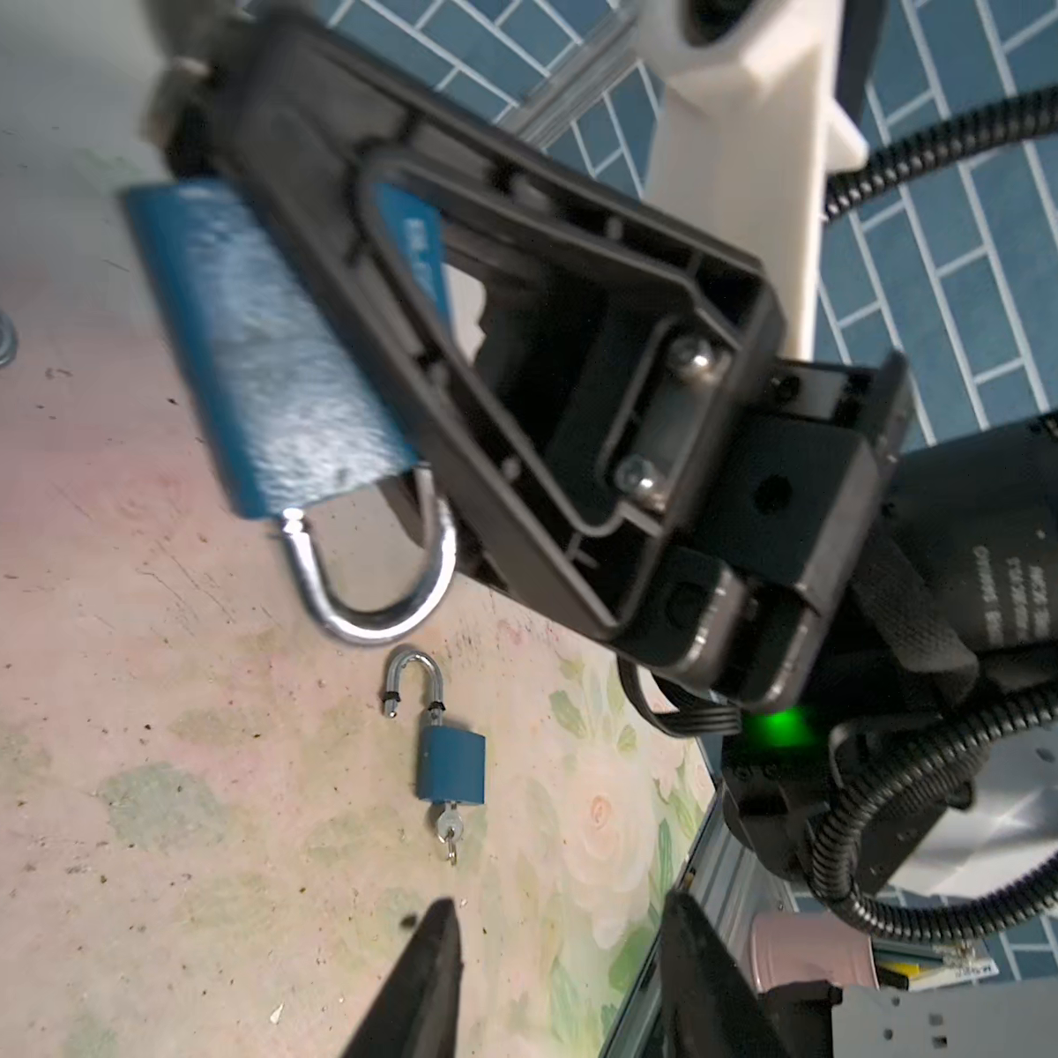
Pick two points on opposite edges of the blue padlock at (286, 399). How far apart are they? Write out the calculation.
True size ≈ 1.9 cm
Edge pixels: (212, 450), (352, 355)
Size in pixels = √((352 − 212)² + (450 − 355)²) = 169 px
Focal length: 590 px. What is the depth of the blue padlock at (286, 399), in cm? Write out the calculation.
Depth = focal length × true size ÷ size in pixels = 590 × 1.9 ÷ 169 = 6.6 cm
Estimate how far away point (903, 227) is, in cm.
51.4
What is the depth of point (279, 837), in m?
0.274
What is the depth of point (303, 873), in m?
0.278
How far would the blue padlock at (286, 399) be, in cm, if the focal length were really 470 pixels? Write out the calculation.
Depth = focal length × true size ÷ size in pixels = 470 × 1.9 ÷ 169 = 5.3 cm
